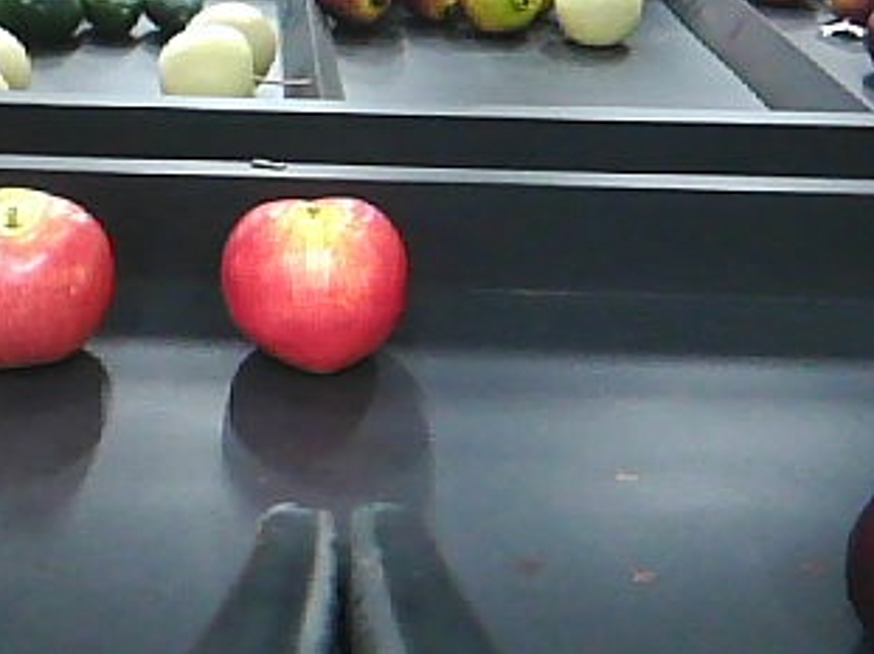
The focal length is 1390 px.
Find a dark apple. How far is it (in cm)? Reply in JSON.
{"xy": [18, 265], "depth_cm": 69.3}
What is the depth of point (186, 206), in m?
0.822
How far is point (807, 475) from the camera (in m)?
0.659
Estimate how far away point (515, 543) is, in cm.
60.2
